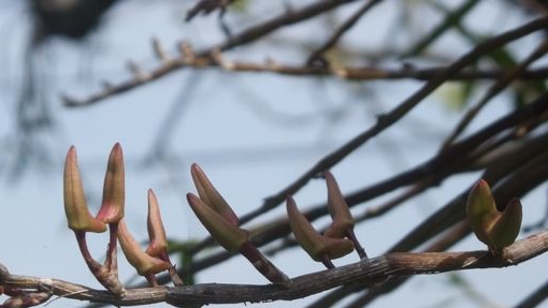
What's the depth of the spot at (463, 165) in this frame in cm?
72.8 cm
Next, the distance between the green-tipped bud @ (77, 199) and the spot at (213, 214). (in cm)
3.7 cm
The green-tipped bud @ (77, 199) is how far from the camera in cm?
49.8 cm
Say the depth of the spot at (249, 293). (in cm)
49.0 cm
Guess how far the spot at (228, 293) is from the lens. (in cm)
48.9 cm
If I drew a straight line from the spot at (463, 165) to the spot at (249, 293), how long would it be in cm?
25.9 cm
